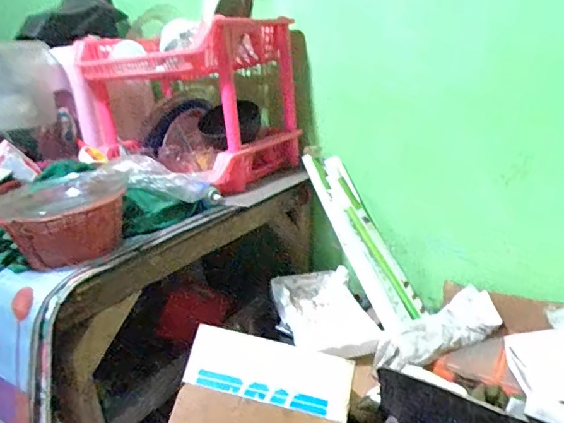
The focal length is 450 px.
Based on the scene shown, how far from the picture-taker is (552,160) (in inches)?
35.23

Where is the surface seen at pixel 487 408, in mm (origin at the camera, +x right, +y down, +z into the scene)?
(341, 325, 743)

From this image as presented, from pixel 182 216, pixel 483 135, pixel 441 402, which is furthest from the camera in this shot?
pixel 483 135

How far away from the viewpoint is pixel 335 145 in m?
1.090

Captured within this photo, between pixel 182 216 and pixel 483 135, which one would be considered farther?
pixel 483 135

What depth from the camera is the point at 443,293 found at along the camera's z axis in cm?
107.9

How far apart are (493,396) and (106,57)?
1087 millimetres

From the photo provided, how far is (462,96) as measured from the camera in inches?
37.41

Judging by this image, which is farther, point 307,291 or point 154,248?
point 307,291

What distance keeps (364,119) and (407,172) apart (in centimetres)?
16.0

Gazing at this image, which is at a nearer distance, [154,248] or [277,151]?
[154,248]

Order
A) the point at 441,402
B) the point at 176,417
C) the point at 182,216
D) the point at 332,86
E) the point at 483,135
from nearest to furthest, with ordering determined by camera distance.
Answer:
the point at 176,417 < the point at 441,402 < the point at 182,216 < the point at 483,135 < the point at 332,86

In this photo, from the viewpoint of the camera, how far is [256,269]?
106.8cm

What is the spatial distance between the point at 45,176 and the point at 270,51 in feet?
1.843

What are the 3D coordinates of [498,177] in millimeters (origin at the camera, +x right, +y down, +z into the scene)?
(460, -73, 955)

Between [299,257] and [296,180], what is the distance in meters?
0.219

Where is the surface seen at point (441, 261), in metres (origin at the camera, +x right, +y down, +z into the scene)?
(0.380, 0.119, 1.067)

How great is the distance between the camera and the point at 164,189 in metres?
0.814

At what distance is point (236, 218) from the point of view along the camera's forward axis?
946mm

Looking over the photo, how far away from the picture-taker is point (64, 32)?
1.066 m

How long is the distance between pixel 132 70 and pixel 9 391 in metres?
0.670

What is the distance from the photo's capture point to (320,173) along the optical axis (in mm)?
1056

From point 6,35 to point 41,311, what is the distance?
824 millimetres
